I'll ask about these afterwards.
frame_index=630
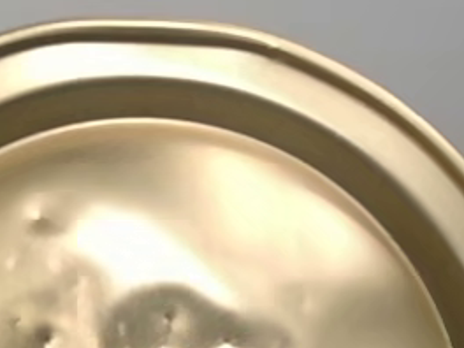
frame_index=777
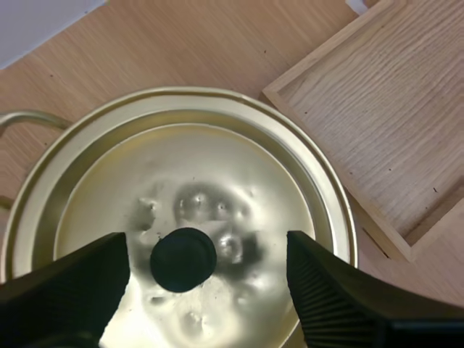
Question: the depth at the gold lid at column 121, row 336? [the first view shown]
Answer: Somewhere near 14.1 centimeters.

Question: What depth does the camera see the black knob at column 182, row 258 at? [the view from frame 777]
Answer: The black knob at column 182, row 258 sits about 11.3 centimeters away.

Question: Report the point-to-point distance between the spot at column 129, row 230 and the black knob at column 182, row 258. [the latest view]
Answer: About 4.0 centimeters.

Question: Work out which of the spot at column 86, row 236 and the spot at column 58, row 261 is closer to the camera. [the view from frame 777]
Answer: Closer: the spot at column 58, row 261

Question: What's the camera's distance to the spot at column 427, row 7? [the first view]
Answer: It's 38.9 centimeters away.

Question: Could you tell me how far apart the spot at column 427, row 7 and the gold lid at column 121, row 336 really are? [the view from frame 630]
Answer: About 30.6 centimeters apart.

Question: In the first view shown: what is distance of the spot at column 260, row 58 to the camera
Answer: Looks like 14.5 centimeters.

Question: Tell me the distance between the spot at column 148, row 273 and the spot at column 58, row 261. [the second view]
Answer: About 5.4 centimeters.

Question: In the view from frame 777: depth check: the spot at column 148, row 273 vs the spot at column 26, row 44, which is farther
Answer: The spot at column 26, row 44 sits farther back.

